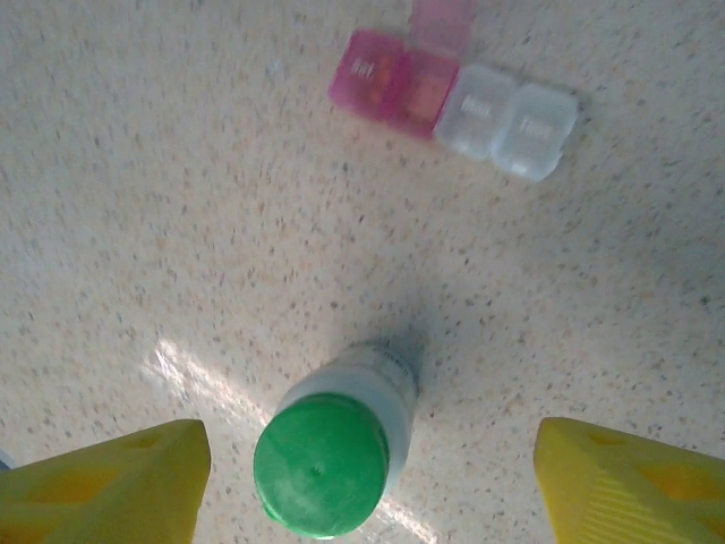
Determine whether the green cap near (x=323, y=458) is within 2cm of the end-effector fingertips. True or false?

false

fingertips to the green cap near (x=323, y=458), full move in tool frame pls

left: 1.3cm, down: 3.2cm and forward: 2.4cm

